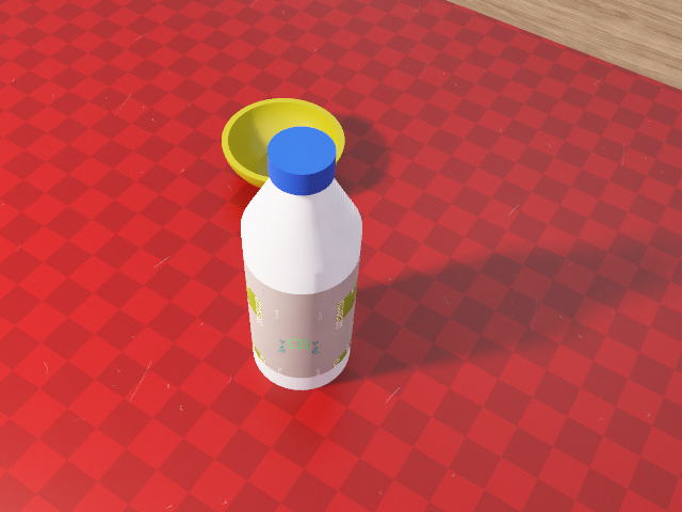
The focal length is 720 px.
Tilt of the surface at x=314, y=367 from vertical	0°
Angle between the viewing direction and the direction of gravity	38°
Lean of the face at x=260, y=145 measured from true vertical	44°
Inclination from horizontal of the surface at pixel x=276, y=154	0°
